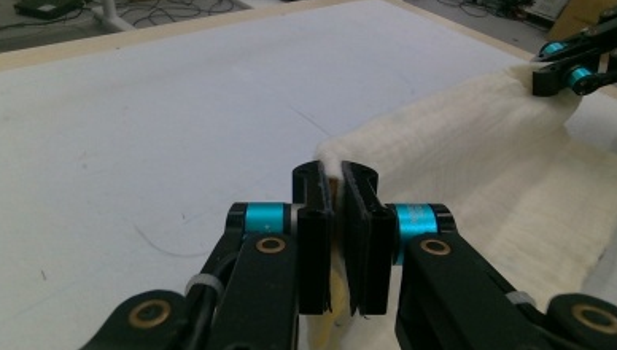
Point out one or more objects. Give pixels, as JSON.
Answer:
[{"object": "cloth", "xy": [471, 166]}]

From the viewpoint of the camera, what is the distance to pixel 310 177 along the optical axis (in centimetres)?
9.7

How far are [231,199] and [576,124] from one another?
0.334 m

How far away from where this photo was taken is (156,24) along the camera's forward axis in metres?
1.819

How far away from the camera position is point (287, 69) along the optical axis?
1.063ft

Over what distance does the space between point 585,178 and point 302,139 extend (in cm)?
22.1

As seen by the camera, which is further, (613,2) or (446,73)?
(613,2)

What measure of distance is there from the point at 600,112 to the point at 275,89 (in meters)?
0.337

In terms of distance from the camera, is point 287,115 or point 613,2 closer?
point 287,115

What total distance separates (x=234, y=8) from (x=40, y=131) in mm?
2195

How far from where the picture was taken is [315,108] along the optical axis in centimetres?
28.2

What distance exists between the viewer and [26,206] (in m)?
0.174

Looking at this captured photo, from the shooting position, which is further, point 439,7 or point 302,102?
point 439,7

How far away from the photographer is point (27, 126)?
216 mm

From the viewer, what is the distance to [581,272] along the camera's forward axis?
0.202m

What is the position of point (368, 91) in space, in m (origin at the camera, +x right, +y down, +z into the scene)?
(0.054, -0.077, 0.318)

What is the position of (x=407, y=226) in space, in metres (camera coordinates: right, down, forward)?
(0.023, 0.012, 0.080)

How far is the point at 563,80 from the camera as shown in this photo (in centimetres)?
25.3
